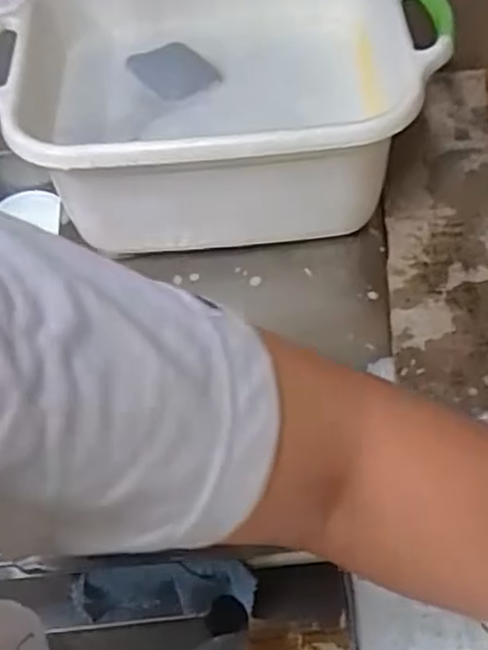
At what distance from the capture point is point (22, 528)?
23.0 centimetres

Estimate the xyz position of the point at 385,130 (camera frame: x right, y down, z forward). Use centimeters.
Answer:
(12.9, -17.3, 65.6)

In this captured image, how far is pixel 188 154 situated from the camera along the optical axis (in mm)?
661

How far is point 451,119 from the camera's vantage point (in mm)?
905

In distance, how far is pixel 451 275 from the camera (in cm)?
74.3

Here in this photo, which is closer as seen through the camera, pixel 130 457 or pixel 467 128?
pixel 130 457

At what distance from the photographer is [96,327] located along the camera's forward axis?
21.9 centimetres

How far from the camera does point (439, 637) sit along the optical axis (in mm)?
519

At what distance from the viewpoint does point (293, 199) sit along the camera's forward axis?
0.737m

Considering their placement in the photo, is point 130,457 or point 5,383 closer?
point 5,383

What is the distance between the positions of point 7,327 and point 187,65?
0.705 m

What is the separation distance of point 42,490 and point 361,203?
1.973ft

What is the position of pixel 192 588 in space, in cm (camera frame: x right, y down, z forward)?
(-5.6, 28.8, 73.8)

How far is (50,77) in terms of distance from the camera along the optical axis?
2.726 ft

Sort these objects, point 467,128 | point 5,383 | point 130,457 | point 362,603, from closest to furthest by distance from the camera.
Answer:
point 5,383 < point 130,457 < point 362,603 < point 467,128

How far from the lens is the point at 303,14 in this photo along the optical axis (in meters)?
0.860

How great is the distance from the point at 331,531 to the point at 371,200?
524mm

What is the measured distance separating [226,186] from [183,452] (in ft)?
1.678

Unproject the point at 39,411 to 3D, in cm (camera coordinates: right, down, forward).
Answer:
(-5.9, 2.6, 20.3)

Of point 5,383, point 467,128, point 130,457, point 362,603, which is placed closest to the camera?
point 5,383

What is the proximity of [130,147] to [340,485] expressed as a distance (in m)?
0.459

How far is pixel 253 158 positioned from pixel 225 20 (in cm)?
28.0
